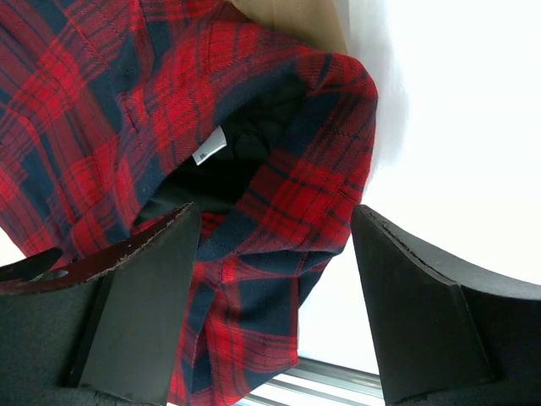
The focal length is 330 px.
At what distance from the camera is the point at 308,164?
19.1 cm

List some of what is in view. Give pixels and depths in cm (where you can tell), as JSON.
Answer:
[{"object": "skirt", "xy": [279, 194], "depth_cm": 19.4}, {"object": "small white tag", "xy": [209, 146]}]

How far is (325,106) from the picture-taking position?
0.186 meters

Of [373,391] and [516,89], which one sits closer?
[516,89]

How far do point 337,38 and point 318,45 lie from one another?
0.041 feet

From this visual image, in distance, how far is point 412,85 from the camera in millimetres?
218

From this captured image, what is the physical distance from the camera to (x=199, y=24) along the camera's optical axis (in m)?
0.198

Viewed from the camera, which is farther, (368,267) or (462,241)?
(462,241)

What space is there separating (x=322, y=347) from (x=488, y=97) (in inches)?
9.08

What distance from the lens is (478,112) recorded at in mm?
209

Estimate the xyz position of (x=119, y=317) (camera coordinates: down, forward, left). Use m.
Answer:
(0.028, 0.081, 0.038)

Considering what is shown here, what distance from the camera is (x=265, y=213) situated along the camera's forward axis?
19.4cm

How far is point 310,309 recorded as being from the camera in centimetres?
28.4

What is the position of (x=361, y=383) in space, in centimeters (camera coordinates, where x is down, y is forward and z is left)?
(15.6, 28.7, -7.7)

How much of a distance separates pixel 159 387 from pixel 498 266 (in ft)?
0.743

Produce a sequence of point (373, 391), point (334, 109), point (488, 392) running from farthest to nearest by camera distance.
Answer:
point (373, 391)
point (334, 109)
point (488, 392)

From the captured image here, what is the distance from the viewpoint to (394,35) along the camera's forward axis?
8.50 inches

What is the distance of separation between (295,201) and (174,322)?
10.0 cm
